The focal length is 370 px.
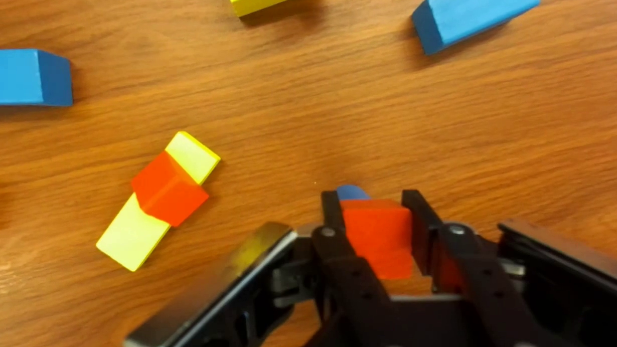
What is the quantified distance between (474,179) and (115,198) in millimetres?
232

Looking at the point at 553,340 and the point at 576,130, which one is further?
the point at 576,130

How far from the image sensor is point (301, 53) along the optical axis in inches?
9.01

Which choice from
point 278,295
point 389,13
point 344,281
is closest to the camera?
point 344,281

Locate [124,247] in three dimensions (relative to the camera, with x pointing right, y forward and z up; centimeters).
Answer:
(-11.3, 22.8, -4.6)

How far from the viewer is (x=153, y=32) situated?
22.7cm

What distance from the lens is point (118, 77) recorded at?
0.754 ft

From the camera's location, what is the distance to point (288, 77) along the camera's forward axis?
231 mm

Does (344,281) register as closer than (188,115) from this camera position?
Yes

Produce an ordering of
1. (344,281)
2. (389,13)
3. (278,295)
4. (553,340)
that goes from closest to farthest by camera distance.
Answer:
(553,340)
(344,281)
(278,295)
(389,13)

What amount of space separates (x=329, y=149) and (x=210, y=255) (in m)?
0.10

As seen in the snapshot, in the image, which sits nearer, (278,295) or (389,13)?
(278,295)

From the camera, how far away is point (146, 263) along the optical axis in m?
0.24

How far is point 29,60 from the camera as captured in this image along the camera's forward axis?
0.20 metres

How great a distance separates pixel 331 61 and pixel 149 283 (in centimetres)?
18.7

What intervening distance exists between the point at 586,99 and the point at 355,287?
23.2 centimetres

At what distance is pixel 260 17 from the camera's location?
0.742 ft

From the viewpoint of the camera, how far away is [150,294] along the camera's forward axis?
0.806 ft

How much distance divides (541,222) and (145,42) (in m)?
0.28

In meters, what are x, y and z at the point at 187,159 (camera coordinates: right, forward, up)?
(-0.073, 0.223, 0.008)

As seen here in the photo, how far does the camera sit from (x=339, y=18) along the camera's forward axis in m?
0.23

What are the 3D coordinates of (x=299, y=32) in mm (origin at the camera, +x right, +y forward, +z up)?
(-6, 227, 87)

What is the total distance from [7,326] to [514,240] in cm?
30.6
